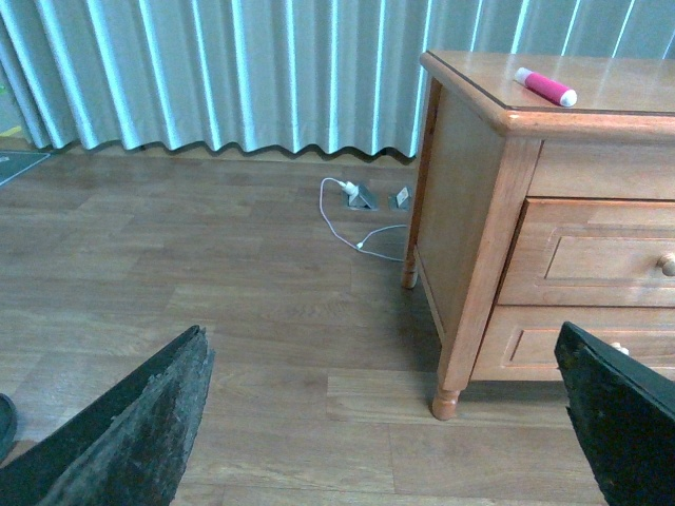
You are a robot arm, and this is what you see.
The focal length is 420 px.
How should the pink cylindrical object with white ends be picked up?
It should be grasped gently across its narrow width so that it does not roll away.
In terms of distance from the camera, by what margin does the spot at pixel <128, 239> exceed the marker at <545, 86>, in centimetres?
About 73.6 centimetres.
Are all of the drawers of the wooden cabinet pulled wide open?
No, they are not.
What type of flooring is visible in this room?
Wood-look plank flooring
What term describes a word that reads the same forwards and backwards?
A palindrome
